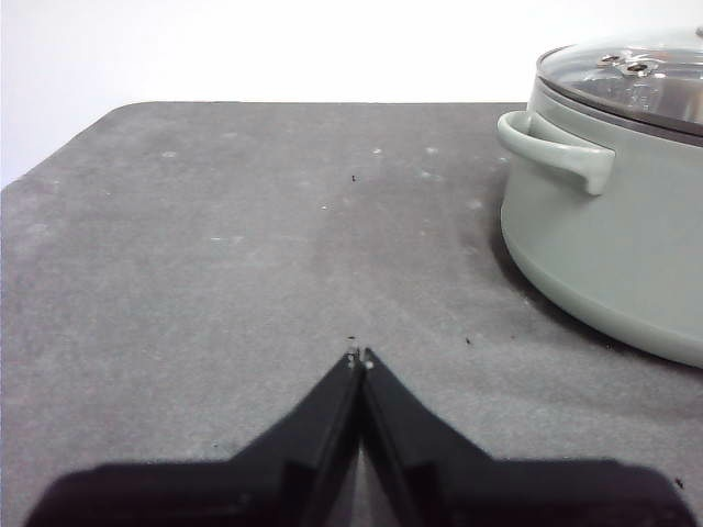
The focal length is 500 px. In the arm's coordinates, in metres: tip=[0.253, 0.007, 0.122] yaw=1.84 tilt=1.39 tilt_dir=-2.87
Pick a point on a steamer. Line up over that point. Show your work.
Steamer: pixel (614, 219)
Spot straight below the gripper: below the picture
Offset right in the picture ≈ 0.130 m
Offset up in the picture ≈ 0.133 m
Picture right, in the arm's axes = (cos(yaw), sin(yaw)) = (cos(1.84), sin(1.84)) = (-0.266, 0.964)
Picture up, in the arm's axes = (-sin(yaw), cos(yaw)) = (-0.964, -0.266)
Move = offset right × picture right + offset up × picture up = 0.130 × (-0.266, 0.964) + 0.133 × (-0.964, -0.266) = (-0.163, 0.090) m
Target = tip + move = (0.253, 0.007) + (-0.163, 0.090) = (0.090, 0.097) m
Length of the move = √((-0.163)² + 0.090²) = 0.186 m
Lined up to begin with (within 0.02 m)? 0.186 ≥ 0.02, so no
